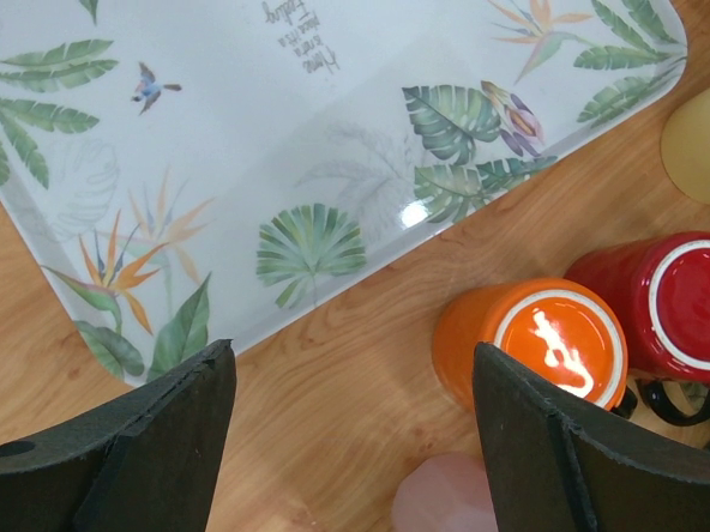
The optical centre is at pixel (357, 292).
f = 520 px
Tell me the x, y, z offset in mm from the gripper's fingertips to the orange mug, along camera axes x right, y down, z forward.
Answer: (95, -4, 114)
